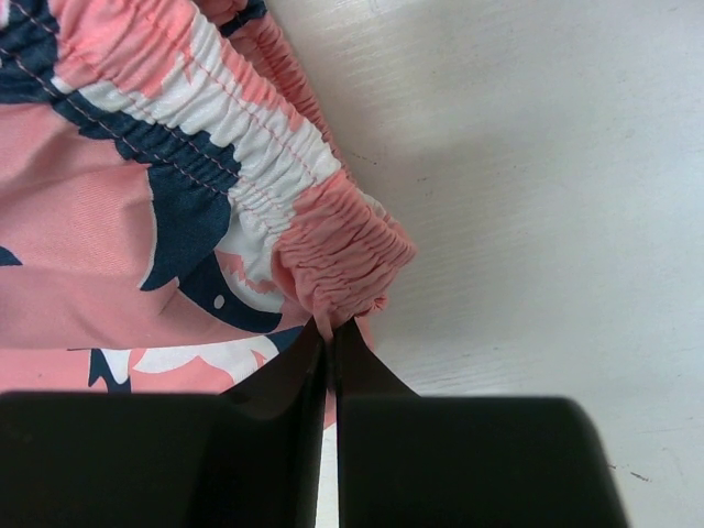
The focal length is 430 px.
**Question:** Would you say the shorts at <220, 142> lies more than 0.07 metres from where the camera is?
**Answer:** Yes.

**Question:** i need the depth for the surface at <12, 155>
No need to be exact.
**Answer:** Approximately 0.11 metres.

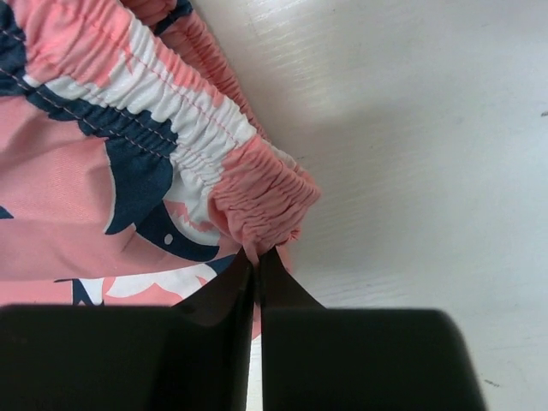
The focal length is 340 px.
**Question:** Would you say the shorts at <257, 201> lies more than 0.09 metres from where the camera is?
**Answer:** Yes.

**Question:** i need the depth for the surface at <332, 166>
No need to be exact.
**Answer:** Approximately 0.14 metres.

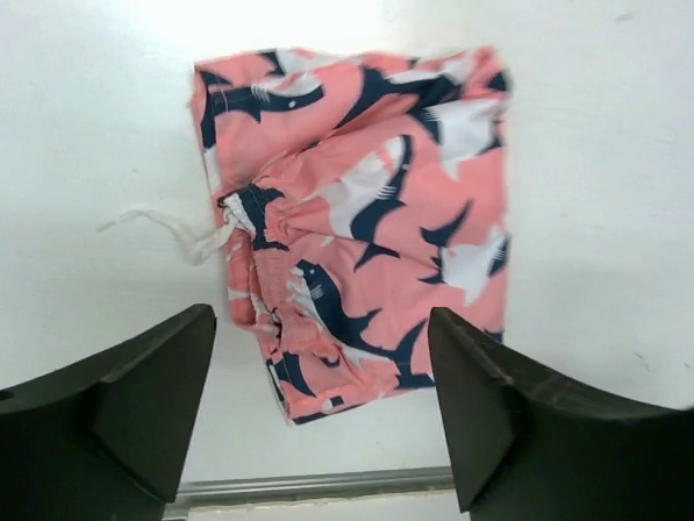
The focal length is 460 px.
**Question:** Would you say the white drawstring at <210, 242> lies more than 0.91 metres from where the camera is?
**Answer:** No.

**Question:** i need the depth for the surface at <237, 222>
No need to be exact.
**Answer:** Approximately 0.34 metres.

